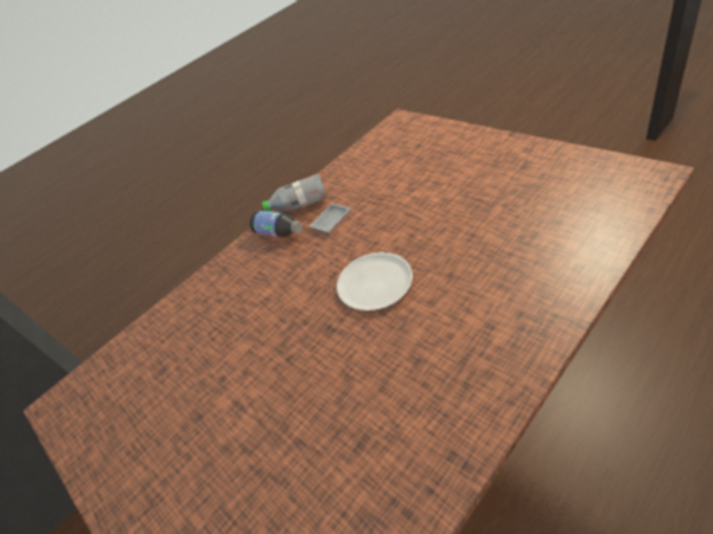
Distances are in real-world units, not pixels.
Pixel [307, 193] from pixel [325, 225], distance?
10.9 cm.
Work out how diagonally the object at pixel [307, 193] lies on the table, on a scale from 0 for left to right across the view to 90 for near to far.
16 degrees.
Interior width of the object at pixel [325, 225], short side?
5.6 cm.
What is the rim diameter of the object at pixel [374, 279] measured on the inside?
15.7 cm.
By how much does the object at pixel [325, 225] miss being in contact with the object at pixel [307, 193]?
3.3 cm.
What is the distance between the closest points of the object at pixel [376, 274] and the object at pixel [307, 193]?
26.5 cm.
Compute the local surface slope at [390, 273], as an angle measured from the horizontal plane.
0 degrees.
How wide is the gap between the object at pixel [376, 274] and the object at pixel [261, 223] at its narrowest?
18.7 cm.
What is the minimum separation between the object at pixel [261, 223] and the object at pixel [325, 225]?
1.8 cm.
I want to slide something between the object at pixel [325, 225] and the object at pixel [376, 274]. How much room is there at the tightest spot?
13.1 cm.
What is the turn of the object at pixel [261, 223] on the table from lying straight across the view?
25 degrees.
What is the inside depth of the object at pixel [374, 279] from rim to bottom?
1.0 cm.
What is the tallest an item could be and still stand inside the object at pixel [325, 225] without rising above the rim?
1.1 cm.
